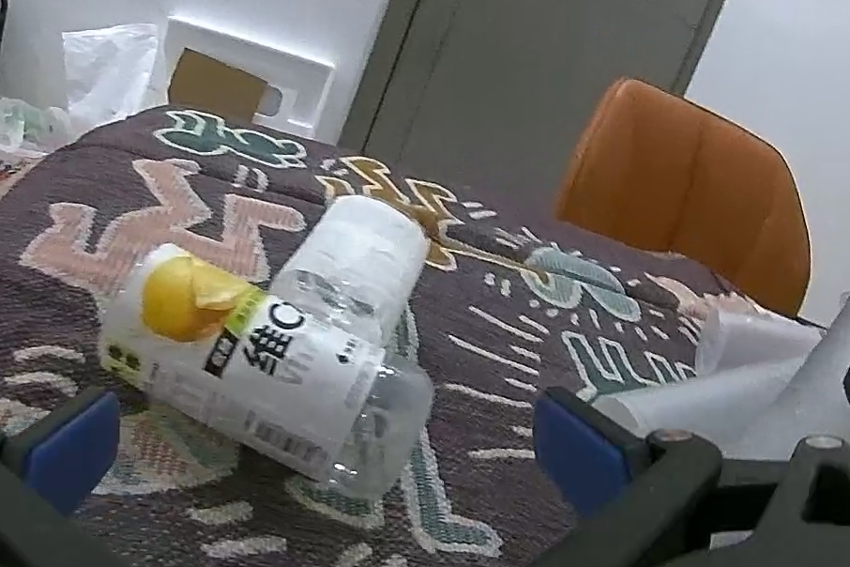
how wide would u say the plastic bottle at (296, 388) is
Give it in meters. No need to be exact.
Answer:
About 0.06 meters
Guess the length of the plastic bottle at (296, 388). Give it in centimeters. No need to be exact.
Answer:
About 13 centimeters
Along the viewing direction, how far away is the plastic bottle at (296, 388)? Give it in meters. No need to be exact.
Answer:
About 0.26 meters
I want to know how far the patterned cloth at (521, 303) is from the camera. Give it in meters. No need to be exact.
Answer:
About 0.49 meters
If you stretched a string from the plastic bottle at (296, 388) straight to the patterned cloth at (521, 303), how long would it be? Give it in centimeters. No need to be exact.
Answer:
About 28 centimeters
